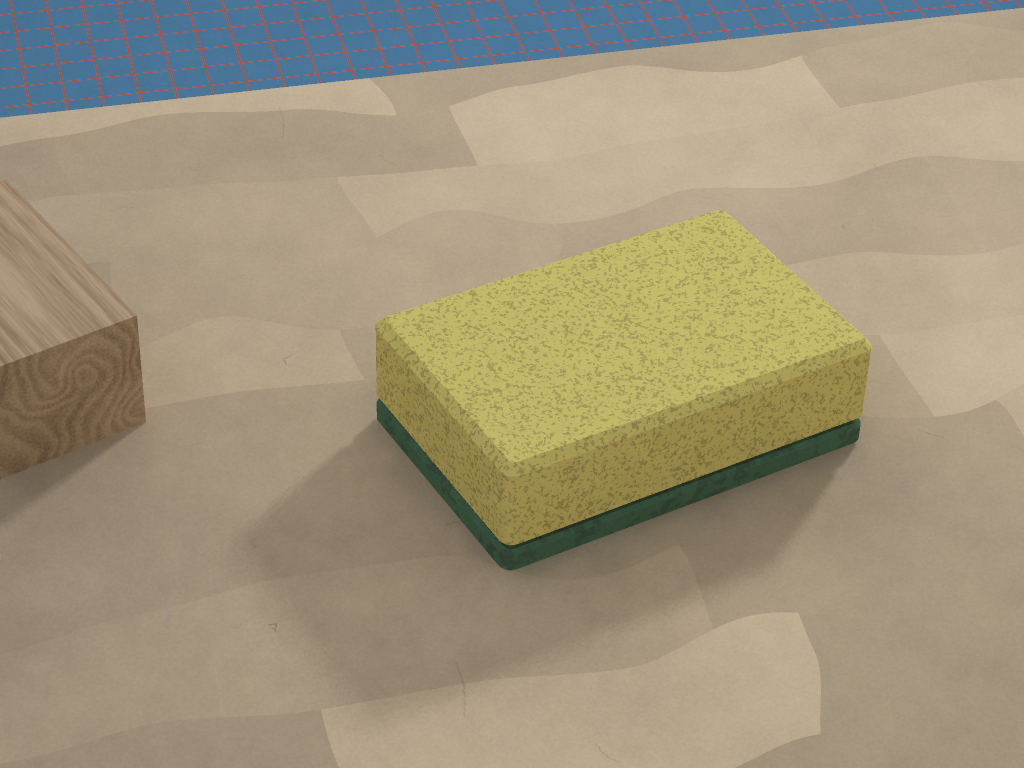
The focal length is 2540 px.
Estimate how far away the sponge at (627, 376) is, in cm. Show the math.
Real span ≈ 9.7 cm
Endpoints: (409, 458), (826, 302)
Apparent span = sqrt((826 - 409)^2 + (458 - 302)^2) = 445 px
Depth = focal length * real span / apparent span = 2540 * 9.7 / 445 = 55.4 cm
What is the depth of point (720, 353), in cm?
54.0
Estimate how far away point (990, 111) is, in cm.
67.1
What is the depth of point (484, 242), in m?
0.62
